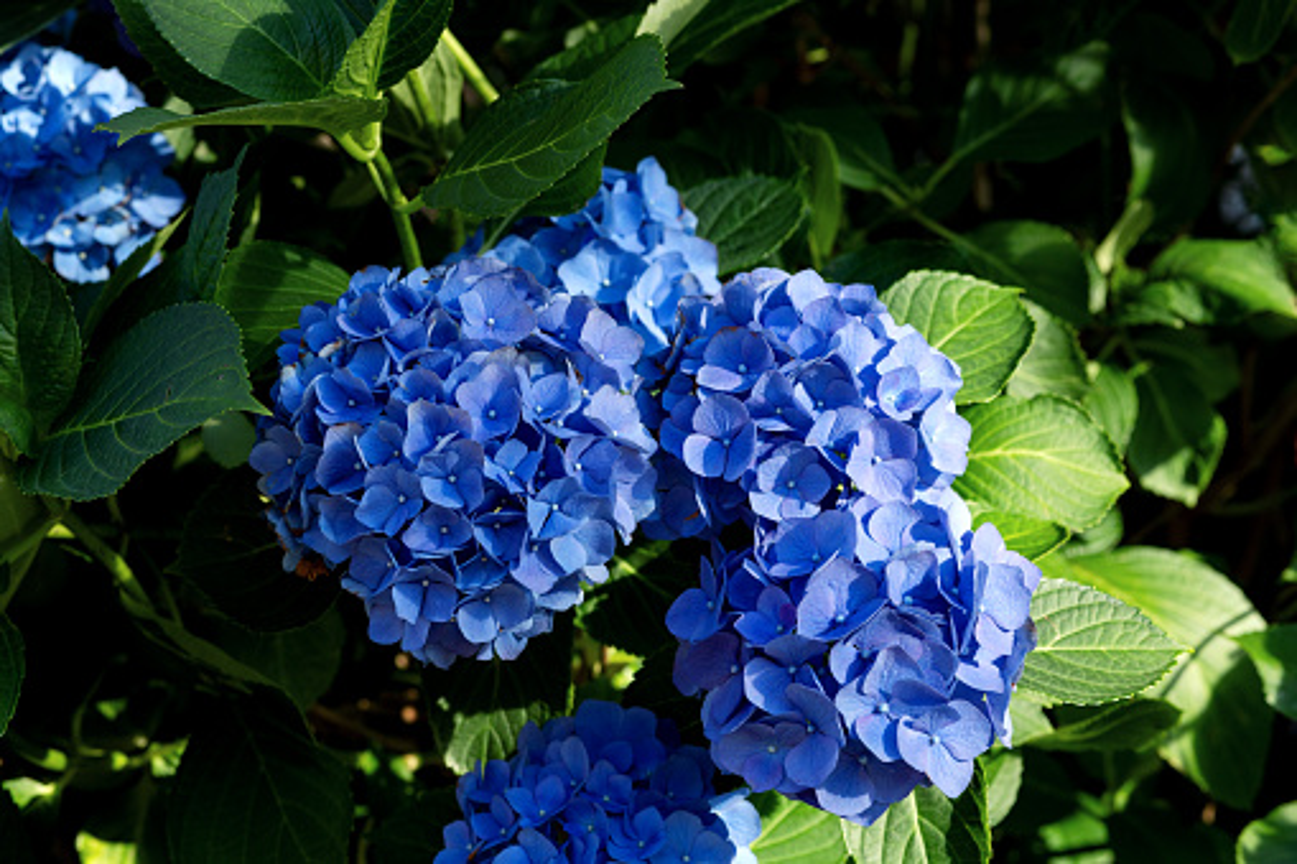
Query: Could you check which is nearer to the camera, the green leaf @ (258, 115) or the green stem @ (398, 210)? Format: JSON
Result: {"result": "green leaf"}
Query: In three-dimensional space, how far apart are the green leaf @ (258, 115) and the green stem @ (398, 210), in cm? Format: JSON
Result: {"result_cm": 10.8}
